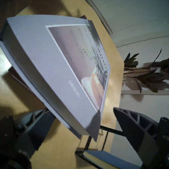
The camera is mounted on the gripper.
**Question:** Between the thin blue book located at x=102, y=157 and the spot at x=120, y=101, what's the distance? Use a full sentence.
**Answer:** Measured point to point, the thin blue book located at x=102, y=157 and the spot at x=120, y=101 are 142.0 cm apart.

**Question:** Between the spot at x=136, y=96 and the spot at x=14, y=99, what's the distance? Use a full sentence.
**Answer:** Measured point to point, the spot at x=136, y=96 and the spot at x=14, y=99 are 158.4 cm apart.

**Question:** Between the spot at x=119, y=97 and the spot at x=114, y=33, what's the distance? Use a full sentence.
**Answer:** Measured point to point, the spot at x=119, y=97 and the spot at x=114, y=33 are 229.0 cm apart.

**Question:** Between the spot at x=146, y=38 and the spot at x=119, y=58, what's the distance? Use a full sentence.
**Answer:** Measured point to point, the spot at x=146, y=38 and the spot at x=119, y=58 are 172.4 cm apart.

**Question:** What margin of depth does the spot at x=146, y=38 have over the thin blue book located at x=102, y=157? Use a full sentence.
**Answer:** The spot at x=146, y=38 is farther from the camera than the thin blue book located at x=102, y=157 by 136.7 cm.

